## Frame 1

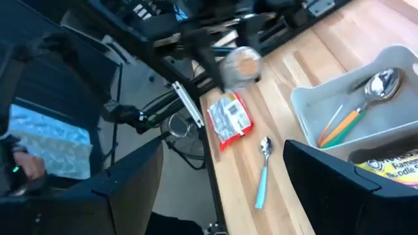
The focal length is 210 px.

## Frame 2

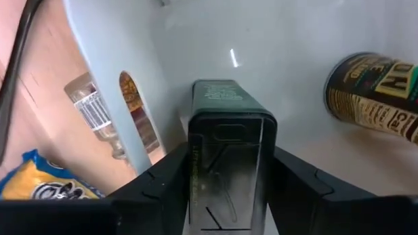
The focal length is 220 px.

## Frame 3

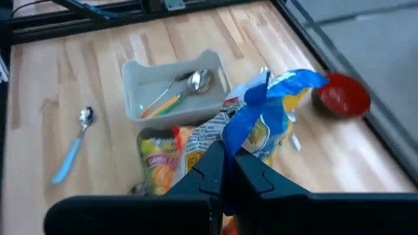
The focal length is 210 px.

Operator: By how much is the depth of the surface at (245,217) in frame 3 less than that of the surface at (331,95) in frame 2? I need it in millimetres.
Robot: 77 millimeters
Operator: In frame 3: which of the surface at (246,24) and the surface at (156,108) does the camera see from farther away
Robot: the surface at (246,24)
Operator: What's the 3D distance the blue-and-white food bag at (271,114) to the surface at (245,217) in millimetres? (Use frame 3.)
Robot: around 56 millimeters
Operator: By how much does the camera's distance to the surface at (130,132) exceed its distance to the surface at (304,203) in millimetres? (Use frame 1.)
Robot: around 2301 millimeters
